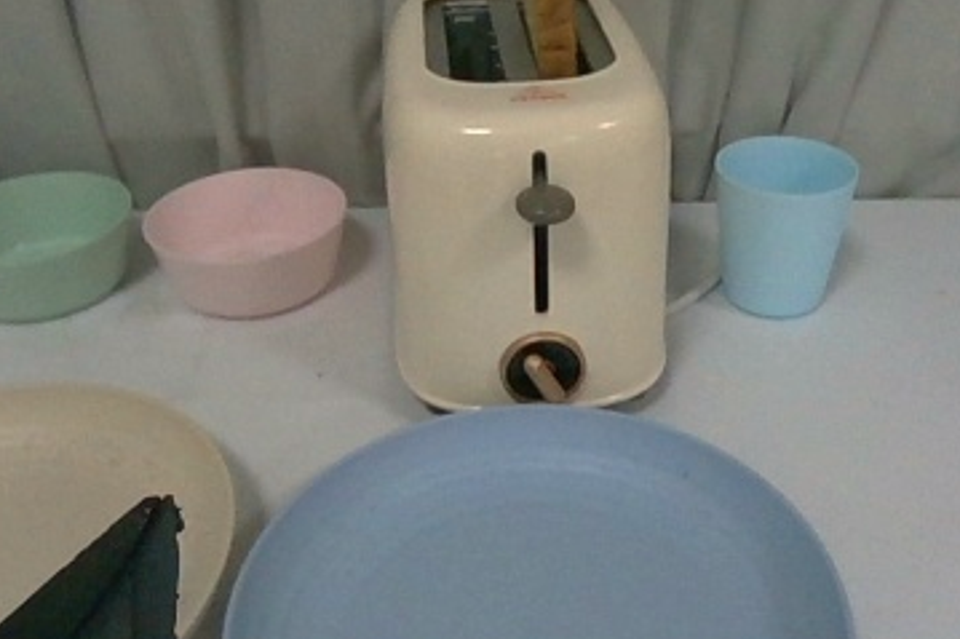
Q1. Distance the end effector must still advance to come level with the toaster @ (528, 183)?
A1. 33 centimetres

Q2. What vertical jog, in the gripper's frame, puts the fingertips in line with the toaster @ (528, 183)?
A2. down by 13 centimetres

